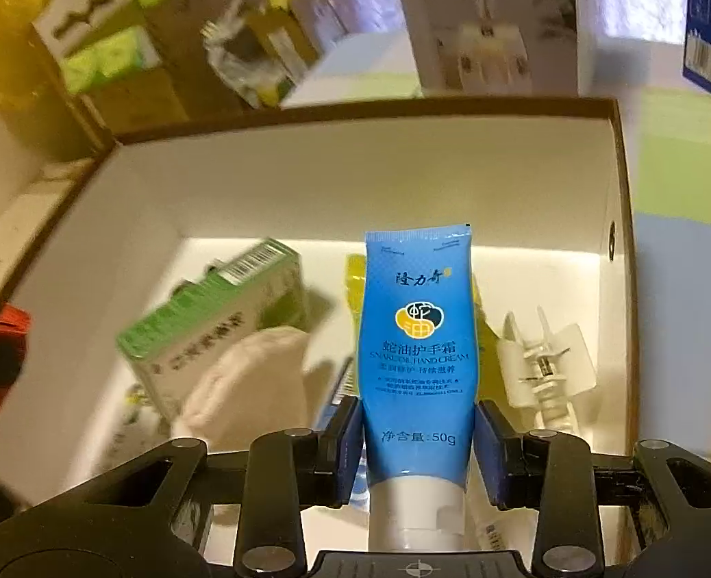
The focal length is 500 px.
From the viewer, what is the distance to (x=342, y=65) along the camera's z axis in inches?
21.25

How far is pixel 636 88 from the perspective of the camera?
15.26 inches

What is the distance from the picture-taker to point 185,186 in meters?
0.357

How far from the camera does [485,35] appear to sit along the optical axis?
32.6 centimetres

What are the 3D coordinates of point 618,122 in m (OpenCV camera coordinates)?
(0.115, -0.075, 0.198)

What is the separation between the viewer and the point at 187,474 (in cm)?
7.9

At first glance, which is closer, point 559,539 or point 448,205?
point 559,539

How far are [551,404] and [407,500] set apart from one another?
0.116 meters

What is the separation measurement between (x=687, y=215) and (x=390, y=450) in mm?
281

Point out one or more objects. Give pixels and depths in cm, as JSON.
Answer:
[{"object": "blue hand cream tube", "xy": [417, 355], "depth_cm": 14.6}]

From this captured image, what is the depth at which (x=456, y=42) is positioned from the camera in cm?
34.3

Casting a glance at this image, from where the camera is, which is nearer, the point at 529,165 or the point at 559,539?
the point at 559,539

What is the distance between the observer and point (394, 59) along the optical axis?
51.5cm

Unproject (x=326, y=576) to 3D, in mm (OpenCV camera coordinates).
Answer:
(-4, 35, 55)

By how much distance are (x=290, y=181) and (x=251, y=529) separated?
276 mm

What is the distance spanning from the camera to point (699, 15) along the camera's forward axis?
320 mm

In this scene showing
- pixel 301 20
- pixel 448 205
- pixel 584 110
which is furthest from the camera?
pixel 301 20

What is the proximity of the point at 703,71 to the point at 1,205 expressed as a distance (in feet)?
5.530
